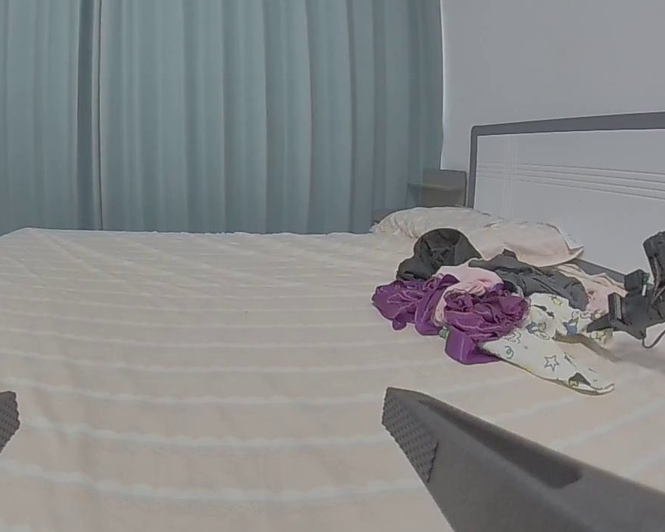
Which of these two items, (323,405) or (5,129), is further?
(5,129)

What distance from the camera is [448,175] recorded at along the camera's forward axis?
1.93m

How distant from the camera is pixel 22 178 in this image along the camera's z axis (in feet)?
4.70

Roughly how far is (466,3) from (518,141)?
0.74 meters

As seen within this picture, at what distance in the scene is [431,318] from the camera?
74.4 centimetres

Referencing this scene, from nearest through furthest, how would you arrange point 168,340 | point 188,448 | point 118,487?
point 118,487 < point 188,448 < point 168,340

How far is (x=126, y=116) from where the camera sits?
1520 millimetres

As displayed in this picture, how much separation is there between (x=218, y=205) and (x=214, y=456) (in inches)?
59.13

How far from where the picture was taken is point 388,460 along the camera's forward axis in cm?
42.3

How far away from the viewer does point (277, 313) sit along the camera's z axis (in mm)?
791

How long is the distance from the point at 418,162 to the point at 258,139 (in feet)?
2.85

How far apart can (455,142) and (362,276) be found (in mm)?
1170

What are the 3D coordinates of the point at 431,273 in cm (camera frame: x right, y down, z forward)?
(24.3, 2.2, 99.7)

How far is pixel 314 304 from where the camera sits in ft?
2.79

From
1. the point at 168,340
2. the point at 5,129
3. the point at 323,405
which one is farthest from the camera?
the point at 5,129

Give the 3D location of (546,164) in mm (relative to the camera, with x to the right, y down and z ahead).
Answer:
(764, -321, 1334)

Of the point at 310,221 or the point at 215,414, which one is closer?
the point at 215,414

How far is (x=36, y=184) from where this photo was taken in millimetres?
1460

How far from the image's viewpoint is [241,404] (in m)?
0.48

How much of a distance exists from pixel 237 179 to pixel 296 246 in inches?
24.06

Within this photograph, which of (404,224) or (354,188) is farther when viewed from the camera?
(354,188)

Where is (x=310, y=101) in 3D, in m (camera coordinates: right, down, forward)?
(-0.074, -0.761, 1.744)

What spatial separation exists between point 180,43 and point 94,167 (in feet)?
2.37
